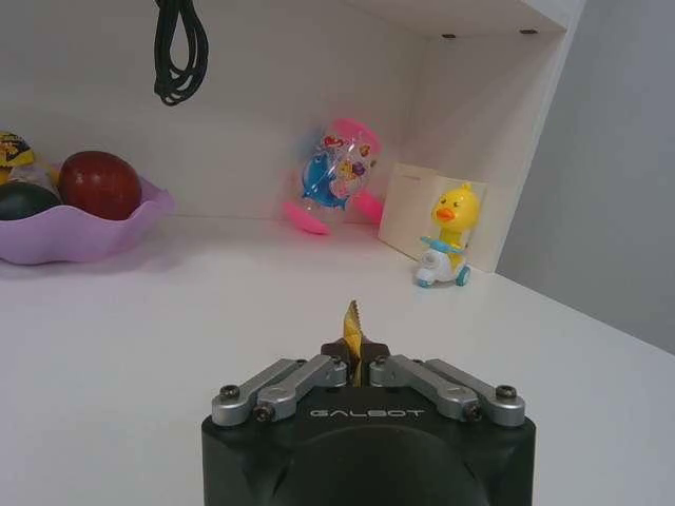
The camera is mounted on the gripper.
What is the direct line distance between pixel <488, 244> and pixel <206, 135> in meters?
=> Around 0.424 meters.
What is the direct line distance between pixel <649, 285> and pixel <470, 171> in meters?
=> Around 0.437 meters.
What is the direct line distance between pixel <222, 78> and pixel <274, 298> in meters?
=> Around 0.324 meters.
